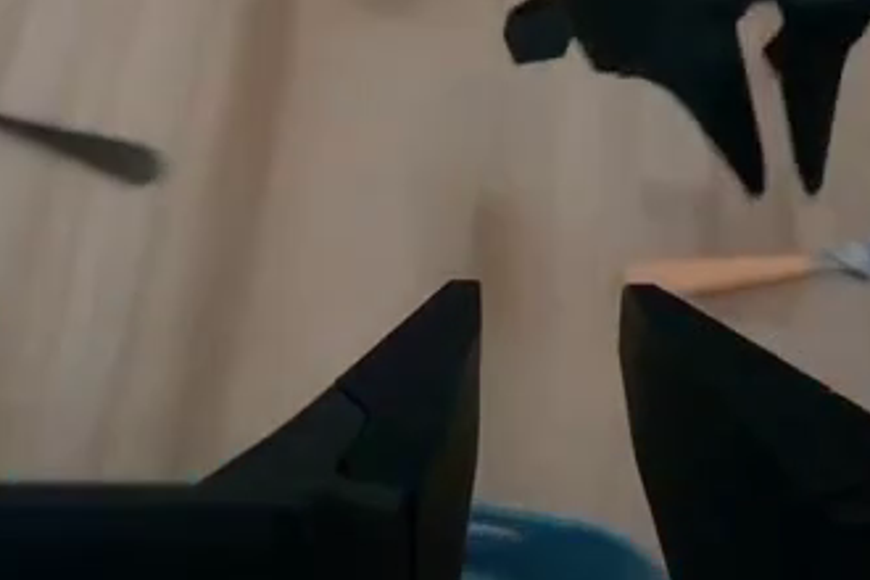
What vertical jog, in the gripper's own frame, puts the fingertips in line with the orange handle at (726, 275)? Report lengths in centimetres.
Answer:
15.1 down
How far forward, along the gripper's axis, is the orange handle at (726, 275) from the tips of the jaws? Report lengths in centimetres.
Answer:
32.5
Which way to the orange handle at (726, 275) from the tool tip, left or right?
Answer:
right
